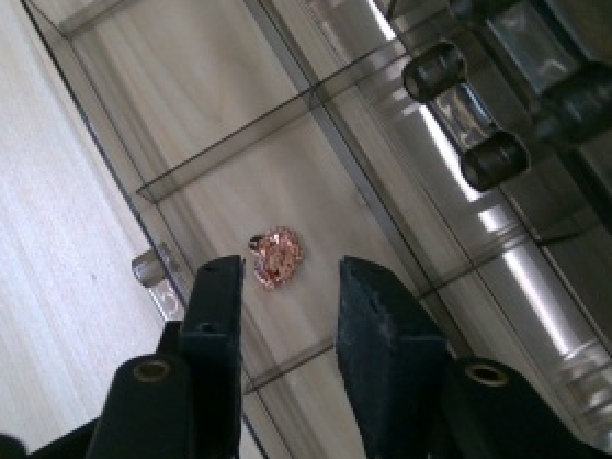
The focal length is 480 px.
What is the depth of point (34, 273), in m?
0.172
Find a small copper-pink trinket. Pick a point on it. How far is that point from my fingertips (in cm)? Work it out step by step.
Where the fingertips would meet: pixel (280, 286), depth: about 11.2 cm
Small copper-pink trinket: pixel (277, 258), depth: about 16.0 cm
Forward = object depth - fingertip depth = 16.0 - 11.2 = 4.8 cm
Right of the fingertips: about 0.3 cm
Down from the fingertips: about -0.7 cm
Total distance = sqrt(forward^2 + right^2 + down^2) = sqrt(4.8^2 + 0.3^2 + (-0.7)^2) = 4.9 cm
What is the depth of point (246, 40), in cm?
17.1
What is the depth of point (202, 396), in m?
0.075
